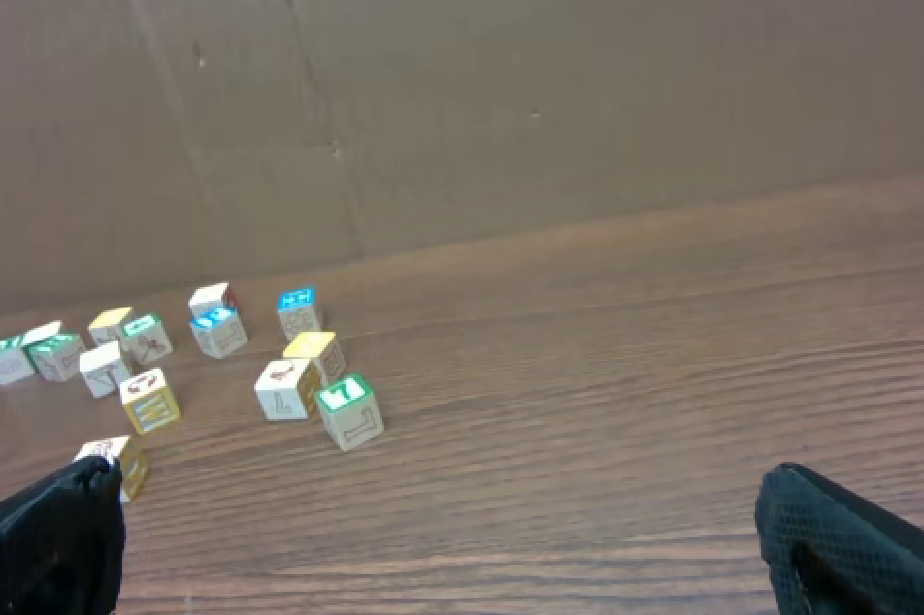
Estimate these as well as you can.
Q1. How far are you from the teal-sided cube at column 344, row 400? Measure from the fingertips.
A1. 300 mm

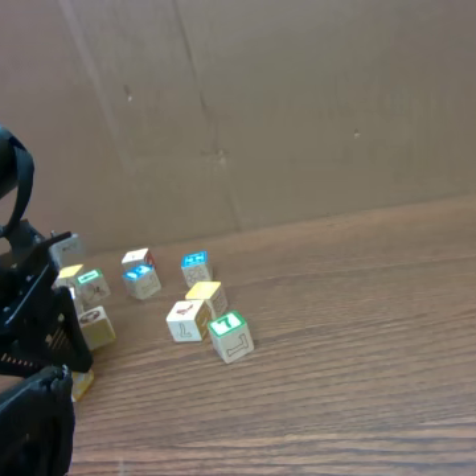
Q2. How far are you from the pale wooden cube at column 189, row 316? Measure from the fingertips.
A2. 341 mm

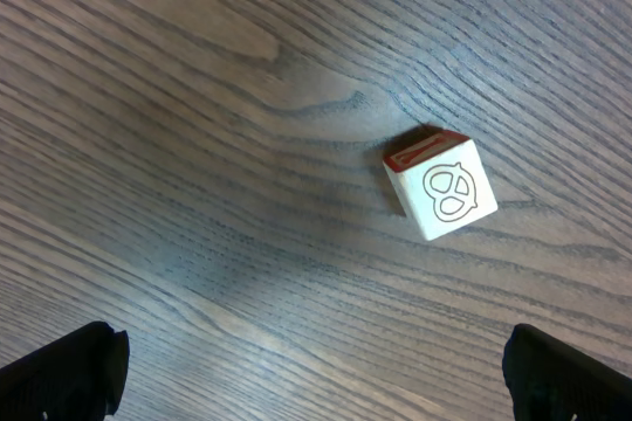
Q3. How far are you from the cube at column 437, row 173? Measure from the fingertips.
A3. 82 mm

